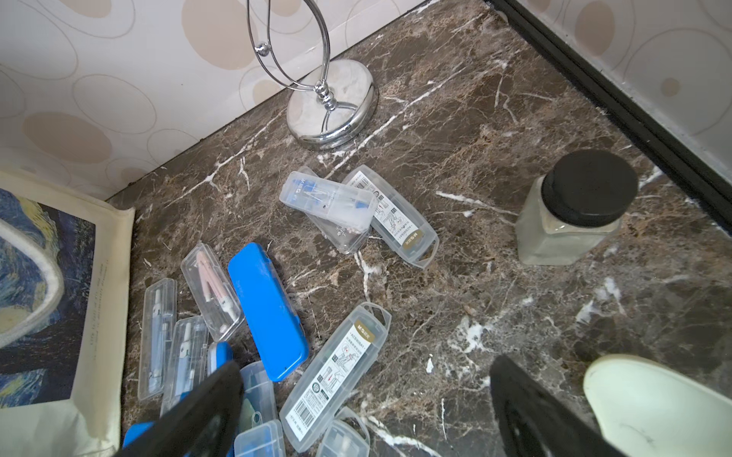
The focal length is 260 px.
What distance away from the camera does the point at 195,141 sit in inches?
20.52

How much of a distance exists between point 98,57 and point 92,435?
1.565 ft

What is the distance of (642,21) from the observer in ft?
0.867

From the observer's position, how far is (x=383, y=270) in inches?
11.02

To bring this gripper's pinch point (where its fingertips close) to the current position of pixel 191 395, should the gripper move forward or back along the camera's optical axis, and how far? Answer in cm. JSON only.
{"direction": "back", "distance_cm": 1.8}

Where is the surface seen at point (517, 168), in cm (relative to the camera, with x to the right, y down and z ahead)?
(16.1, -5.7, 26.9)

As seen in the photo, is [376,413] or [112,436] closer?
[376,413]

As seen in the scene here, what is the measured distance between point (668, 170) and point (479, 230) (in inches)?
6.47

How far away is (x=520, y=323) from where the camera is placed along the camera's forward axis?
0.222 m

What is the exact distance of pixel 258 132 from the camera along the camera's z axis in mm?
436

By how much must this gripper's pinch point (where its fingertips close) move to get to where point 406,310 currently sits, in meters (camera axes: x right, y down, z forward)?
(0.042, 0.028, 0.162)

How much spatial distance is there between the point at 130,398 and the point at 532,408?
1.530 feet

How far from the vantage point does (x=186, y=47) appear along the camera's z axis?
0.401 metres

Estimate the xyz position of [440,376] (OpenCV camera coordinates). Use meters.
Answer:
(0.068, 0.124, 0.228)

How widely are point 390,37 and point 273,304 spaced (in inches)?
16.04

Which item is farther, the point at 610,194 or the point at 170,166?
the point at 170,166

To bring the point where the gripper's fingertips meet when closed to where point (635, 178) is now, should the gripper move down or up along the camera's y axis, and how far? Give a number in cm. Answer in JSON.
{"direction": "up", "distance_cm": 7.5}

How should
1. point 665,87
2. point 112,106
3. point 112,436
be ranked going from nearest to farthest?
point 665,87 → point 112,436 → point 112,106

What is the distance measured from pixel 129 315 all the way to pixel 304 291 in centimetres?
30.1

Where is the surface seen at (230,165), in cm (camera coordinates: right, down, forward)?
(-22.4, -9.7, 43.0)

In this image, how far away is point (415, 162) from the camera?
313mm

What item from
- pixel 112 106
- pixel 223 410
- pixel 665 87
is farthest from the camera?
pixel 112 106

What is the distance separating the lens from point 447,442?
0.210 metres

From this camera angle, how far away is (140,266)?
41.6 centimetres

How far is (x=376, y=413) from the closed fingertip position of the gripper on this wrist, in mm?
177

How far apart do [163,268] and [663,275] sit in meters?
0.583
